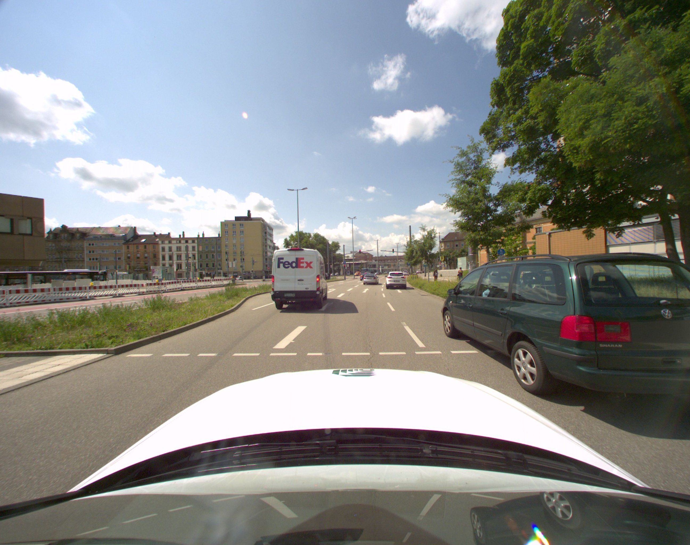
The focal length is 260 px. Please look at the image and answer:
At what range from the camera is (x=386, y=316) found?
361 inches

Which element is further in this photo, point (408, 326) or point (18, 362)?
point (408, 326)

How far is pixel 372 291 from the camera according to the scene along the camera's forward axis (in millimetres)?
21137

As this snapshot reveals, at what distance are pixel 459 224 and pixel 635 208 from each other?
28.7 feet

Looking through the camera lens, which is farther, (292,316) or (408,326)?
(292,316)

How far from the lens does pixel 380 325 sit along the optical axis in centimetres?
749

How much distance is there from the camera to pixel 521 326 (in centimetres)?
331

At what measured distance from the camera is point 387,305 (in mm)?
12279

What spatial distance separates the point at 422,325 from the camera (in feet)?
24.4

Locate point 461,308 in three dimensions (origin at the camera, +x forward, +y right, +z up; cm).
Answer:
(520, 226, -74)

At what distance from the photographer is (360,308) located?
36.7ft

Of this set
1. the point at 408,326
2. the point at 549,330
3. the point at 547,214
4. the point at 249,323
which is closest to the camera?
the point at 549,330

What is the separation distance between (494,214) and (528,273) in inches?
292

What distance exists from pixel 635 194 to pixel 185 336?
60.5 ft

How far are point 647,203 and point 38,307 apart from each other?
30695 mm

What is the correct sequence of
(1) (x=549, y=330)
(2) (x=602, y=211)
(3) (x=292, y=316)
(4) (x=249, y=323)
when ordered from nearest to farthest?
1. (1) (x=549, y=330)
2. (4) (x=249, y=323)
3. (3) (x=292, y=316)
4. (2) (x=602, y=211)

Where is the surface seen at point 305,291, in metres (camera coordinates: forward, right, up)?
(10.02, -1.71, -0.77)

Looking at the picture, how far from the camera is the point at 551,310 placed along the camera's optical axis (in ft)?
9.46

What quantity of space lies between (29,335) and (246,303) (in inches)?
301

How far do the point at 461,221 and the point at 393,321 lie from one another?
6.35 metres

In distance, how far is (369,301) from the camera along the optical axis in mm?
13815

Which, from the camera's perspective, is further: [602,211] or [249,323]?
[602,211]

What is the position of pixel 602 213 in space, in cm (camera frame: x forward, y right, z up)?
(1227, 1199, 268)
